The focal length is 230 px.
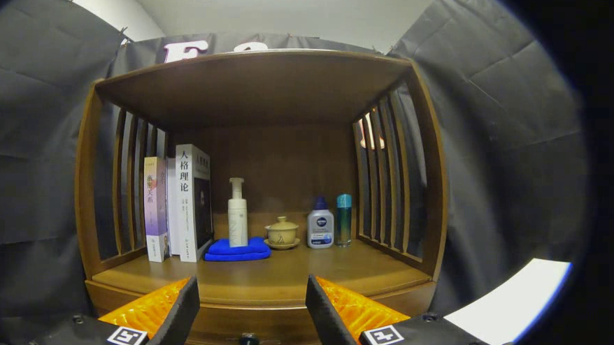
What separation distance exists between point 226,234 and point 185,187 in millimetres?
227

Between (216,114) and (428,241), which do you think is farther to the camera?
(216,114)

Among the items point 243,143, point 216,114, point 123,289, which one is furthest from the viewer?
point 243,143

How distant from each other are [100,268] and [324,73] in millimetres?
540

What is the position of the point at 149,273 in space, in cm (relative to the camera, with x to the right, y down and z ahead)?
(-25.4, 19.3, 27.8)

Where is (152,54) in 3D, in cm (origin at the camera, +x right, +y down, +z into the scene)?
(-92.6, -92.8, 105.1)

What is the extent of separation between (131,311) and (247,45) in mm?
1677

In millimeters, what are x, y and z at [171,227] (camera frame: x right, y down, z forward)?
(-272, 127, 395)

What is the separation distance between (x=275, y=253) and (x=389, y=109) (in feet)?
1.425

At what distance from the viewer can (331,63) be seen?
0.328 m

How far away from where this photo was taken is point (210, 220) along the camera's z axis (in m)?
0.523

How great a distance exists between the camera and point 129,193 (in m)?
0.359

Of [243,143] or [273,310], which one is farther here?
[243,143]

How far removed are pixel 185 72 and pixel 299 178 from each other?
0.424 meters

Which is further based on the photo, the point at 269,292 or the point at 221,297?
the point at 269,292

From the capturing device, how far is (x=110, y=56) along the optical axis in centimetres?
88.1

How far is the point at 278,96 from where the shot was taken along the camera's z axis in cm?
44.7

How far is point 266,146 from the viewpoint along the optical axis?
2.063ft

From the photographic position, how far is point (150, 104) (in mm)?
373

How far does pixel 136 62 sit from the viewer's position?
0.988 m

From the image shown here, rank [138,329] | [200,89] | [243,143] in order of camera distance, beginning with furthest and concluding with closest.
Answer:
[243,143] > [200,89] > [138,329]

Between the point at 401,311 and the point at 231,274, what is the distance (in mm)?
285

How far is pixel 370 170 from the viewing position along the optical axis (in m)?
0.548
